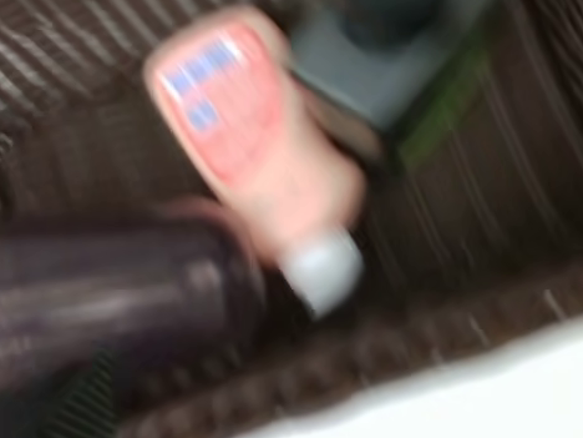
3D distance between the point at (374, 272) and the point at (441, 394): 2.0 in
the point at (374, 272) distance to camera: 11.3 in
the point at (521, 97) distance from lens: 11.2 in
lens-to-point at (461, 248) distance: 11.0 in
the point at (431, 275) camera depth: 11.0 in
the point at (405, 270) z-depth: 11.1 in
